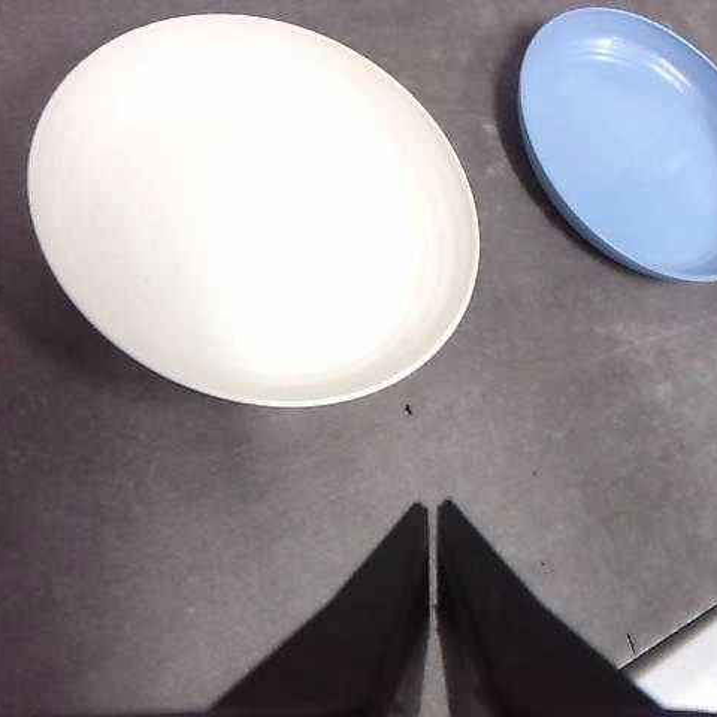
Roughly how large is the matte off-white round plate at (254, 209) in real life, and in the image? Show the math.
True size ≈ 19.9 cm
Opposite edges: (46, 106), (461, 314)
Size in the image = √((461 - 46)² + (314 - 106)²) = 464 px
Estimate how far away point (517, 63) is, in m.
0.445
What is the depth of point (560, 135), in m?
0.430
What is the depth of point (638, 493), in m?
0.368
